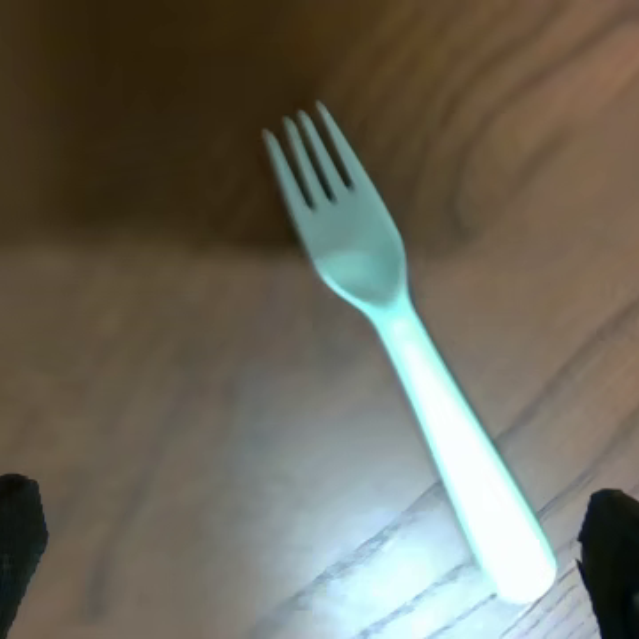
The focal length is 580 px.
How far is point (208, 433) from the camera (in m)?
0.177
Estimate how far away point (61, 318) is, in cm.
17.1
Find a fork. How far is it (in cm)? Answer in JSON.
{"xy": [338, 212], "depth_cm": 16.9}
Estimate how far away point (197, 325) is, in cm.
17.3
